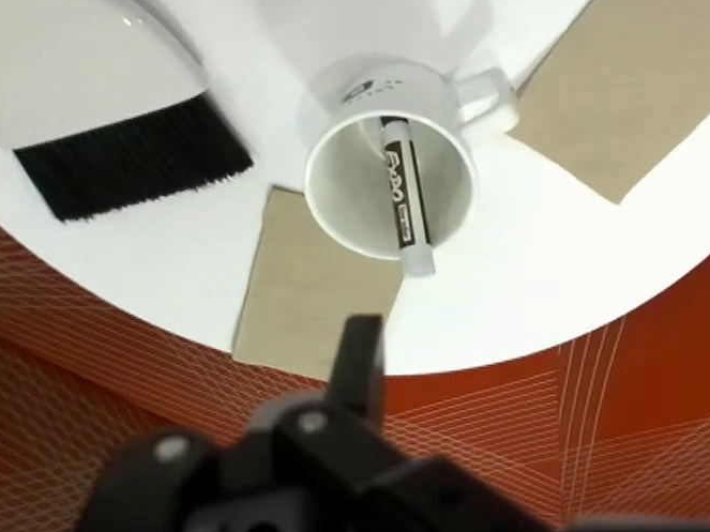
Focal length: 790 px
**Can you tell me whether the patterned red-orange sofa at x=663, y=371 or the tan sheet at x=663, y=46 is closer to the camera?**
The tan sheet.

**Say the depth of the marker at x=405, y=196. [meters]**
About 0.441 m.

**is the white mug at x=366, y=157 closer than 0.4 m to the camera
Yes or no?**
No.

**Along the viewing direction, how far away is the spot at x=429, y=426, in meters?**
About 1.157 m.

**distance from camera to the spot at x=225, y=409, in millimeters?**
About 1111 mm.

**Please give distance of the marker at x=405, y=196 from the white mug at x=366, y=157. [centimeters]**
About 6.6 cm.

